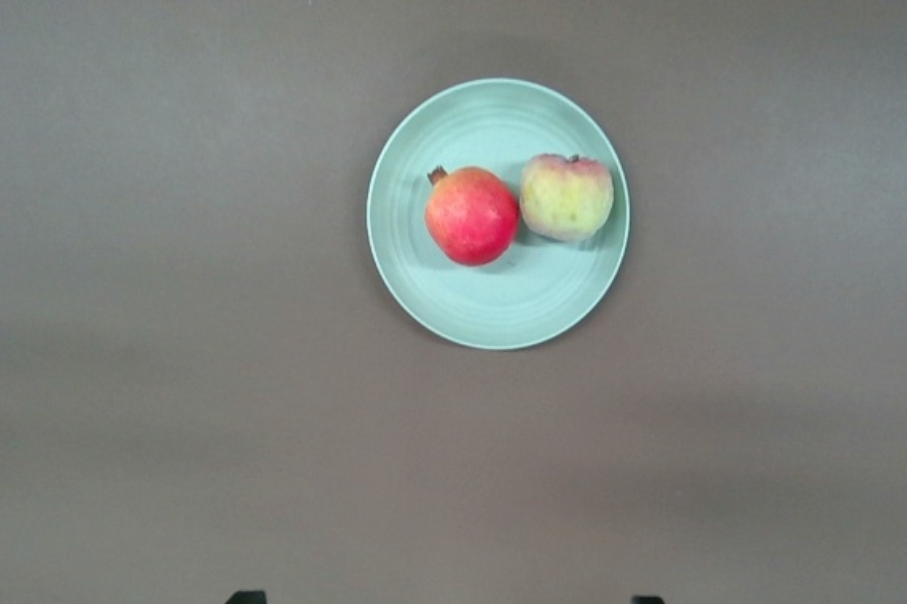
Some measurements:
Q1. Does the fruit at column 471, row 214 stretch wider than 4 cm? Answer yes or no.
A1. yes

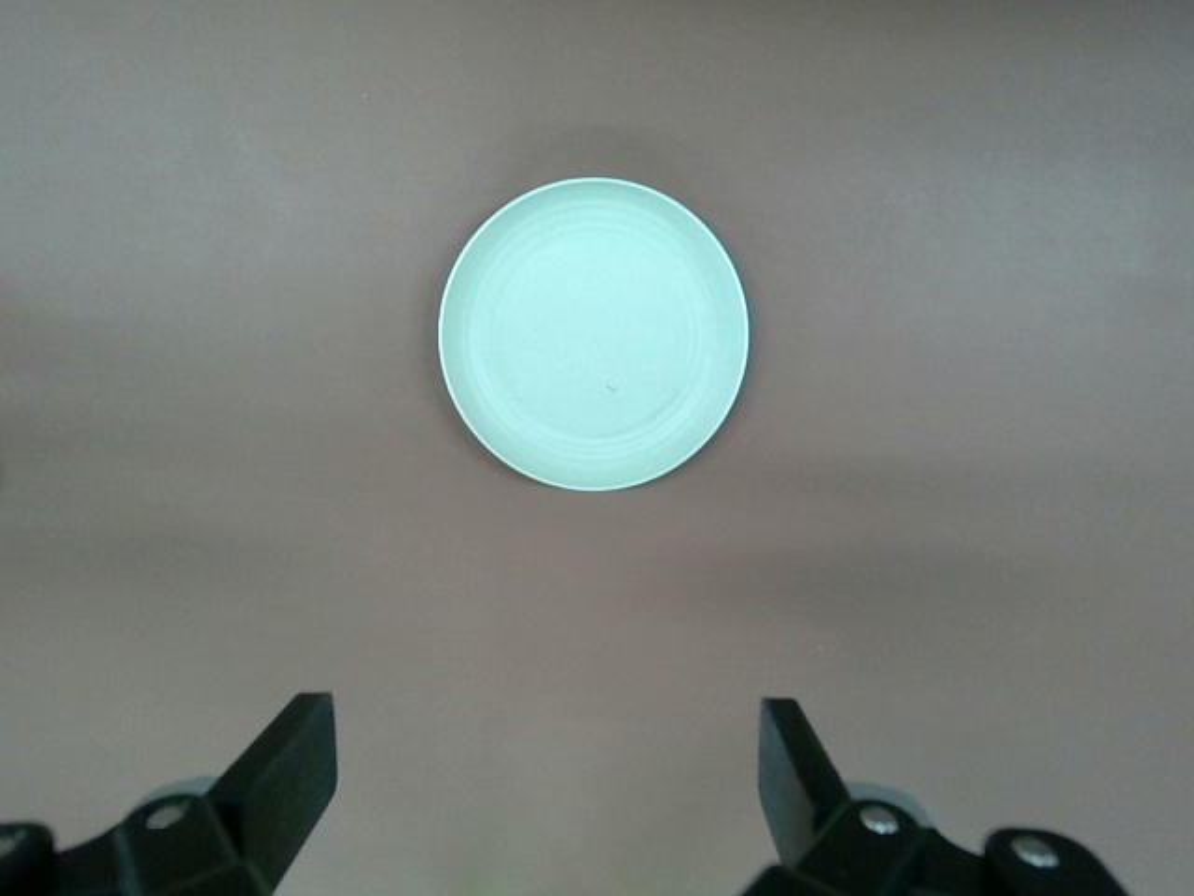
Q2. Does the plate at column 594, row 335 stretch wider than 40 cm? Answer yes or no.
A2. no

